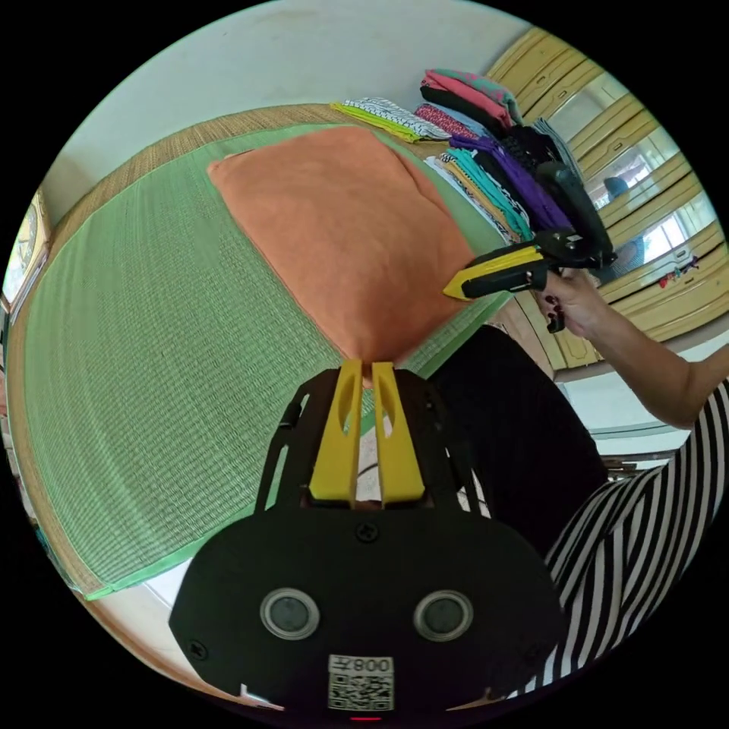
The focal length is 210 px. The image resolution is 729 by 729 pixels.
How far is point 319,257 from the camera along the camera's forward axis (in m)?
0.210

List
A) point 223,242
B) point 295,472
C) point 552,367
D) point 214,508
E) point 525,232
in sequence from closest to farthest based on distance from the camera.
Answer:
point 295,472 < point 214,508 < point 223,242 < point 525,232 < point 552,367

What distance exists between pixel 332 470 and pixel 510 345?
1.193ft

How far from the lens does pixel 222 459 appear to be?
0.193 metres

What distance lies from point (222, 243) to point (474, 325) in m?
0.408

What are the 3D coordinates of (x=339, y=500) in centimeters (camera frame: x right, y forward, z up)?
(-1.0, 6.2, -4.2)

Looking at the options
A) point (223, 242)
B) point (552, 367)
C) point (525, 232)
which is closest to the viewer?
point (223, 242)

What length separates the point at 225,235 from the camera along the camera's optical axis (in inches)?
9.50

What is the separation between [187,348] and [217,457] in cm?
14.0

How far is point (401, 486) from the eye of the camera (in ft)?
0.211

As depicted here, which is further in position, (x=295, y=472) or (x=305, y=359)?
(x=305, y=359)

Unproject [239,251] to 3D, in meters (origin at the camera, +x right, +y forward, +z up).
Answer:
(-0.188, 0.244, 0.174)

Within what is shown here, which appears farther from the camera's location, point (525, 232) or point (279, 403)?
point (525, 232)

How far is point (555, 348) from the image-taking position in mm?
1220

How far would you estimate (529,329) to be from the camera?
4.286 ft

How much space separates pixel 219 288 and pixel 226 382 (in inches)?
5.06

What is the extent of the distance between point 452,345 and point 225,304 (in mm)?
315

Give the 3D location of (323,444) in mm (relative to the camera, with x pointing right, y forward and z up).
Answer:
(-17, 78, -28)

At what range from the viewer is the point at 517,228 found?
1.368 feet

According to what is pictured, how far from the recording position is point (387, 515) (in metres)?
0.051

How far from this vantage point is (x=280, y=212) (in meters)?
0.210

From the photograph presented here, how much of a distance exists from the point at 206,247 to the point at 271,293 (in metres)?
0.148

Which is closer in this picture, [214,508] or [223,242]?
[214,508]
